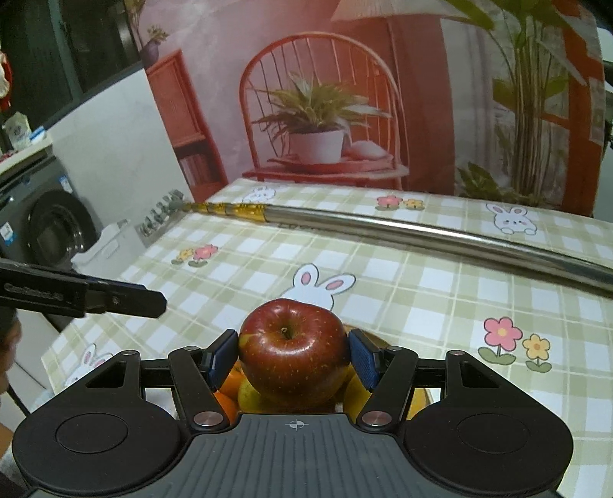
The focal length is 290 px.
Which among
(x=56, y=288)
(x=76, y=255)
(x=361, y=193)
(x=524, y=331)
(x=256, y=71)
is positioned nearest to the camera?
(x=56, y=288)

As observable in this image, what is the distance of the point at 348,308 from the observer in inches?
11.28

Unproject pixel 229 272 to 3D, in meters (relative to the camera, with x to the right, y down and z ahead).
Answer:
(-0.088, 0.005, 0.382)

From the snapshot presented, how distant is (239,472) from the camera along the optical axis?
0.042 m

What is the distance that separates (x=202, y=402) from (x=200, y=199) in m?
0.989

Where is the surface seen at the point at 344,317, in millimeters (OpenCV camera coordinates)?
(49, 49, 279)

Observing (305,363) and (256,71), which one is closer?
(305,363)

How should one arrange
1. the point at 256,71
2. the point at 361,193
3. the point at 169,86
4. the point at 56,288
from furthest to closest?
the point at 169,86, the point at 256,71, the point at 361,193, the point at 56,288

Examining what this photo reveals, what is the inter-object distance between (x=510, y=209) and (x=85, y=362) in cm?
66.8

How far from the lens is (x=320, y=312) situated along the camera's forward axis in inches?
5.52

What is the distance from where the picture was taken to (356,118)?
575 mm

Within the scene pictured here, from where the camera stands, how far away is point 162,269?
1.419 ft

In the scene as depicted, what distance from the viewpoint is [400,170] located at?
615 mm

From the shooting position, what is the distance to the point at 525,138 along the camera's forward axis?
40.4cm

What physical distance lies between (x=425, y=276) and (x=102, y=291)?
298mm

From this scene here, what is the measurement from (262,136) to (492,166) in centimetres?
57.9

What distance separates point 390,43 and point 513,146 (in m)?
0.332

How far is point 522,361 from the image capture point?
0.592 ft

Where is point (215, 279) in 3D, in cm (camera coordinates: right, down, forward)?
(-10.8, 1.4, 37.9)

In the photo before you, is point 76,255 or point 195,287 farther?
point 76,255

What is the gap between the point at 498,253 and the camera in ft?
0.848

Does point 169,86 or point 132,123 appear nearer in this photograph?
point 169,86

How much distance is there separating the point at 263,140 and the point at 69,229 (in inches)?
46.48
